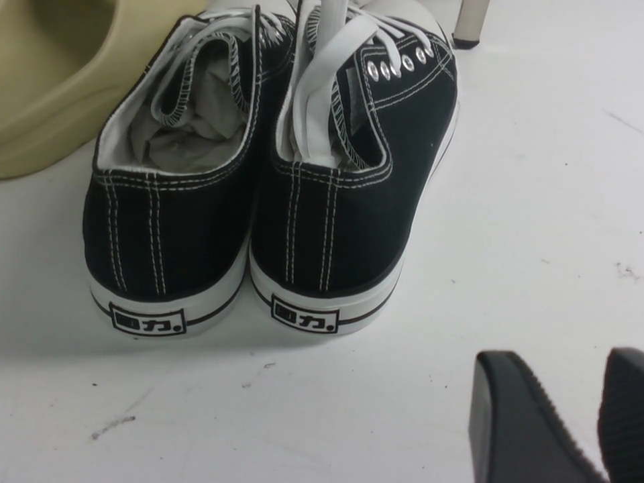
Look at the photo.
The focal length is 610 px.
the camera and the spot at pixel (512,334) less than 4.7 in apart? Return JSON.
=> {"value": false}
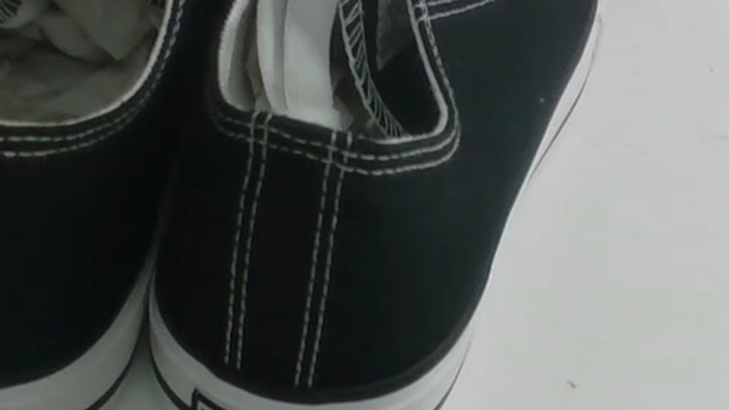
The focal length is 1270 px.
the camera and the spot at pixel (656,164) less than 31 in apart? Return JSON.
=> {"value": true}
